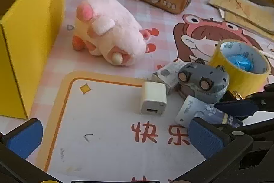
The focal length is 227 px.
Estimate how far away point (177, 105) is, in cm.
26.7
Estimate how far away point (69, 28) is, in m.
0.36
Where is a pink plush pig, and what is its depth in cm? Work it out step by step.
Pixel: (113, 35)
Edges: (75, 16), (147, 44)
Size in pixels = √((147 - 75)² + (44 - 16)²) = 77 px
Physical size ≈ 9.8 cm
Distance from the camera = focal length × physical size / size in pixels = 227 × 9.8 / 77 = 28.9 cm
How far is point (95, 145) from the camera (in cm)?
21.6
